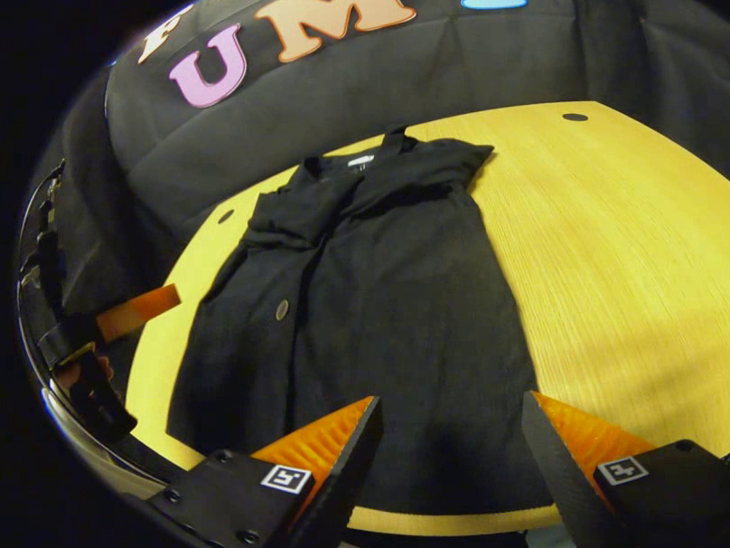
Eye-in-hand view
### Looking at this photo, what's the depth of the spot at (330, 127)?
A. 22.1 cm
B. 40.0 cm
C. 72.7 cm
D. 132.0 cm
C

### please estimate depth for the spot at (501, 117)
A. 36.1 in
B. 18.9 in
B

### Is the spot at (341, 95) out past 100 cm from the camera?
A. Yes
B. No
B

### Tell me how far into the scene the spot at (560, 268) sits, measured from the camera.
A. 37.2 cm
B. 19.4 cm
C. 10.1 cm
B

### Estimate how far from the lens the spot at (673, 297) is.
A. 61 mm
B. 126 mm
B

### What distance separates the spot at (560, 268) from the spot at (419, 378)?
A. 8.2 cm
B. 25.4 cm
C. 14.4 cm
C

